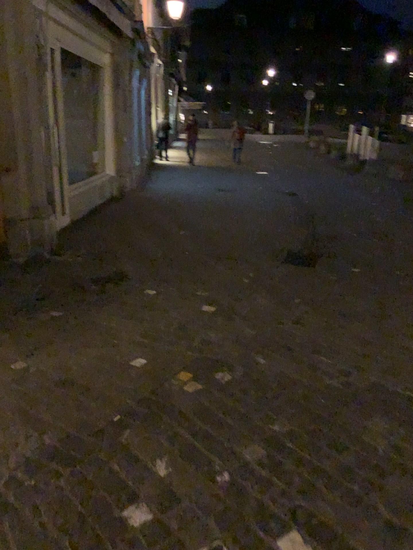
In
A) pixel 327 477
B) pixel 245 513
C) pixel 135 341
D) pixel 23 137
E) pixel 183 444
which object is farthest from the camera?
pixel 23 137

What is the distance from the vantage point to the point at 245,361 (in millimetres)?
2754

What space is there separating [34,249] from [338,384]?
3530 mm

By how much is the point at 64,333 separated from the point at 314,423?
5.68ft

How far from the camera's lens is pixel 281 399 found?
2.33 m

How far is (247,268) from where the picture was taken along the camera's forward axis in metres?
4.80

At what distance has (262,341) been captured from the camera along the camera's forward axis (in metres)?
3.04

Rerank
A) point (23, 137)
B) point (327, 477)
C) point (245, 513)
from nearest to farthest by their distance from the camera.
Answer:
point (245, 513)
point (327, 477)
point (23, 137)

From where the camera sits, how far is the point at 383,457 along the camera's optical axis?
1932mm

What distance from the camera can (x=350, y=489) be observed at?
5.69ft

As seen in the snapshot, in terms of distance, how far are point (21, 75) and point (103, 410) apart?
365 centimetres

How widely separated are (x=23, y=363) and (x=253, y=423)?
1.36 metres

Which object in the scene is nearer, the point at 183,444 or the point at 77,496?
the point at 77,496

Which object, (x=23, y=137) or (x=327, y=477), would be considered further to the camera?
(x=23, y=137)

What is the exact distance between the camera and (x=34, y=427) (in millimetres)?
2041

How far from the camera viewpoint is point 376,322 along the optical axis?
11.2ft

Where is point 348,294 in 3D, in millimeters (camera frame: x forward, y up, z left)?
(4043, -225, -1265)

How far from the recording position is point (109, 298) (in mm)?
3730

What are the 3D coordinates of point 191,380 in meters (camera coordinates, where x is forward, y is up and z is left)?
(2.50, -0.61, 0.08)

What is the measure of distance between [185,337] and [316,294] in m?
1.49

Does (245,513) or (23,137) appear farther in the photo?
(23,137)

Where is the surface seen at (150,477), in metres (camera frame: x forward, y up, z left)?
(1.76, -0.80, 0.21)

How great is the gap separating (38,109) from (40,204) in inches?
39.3
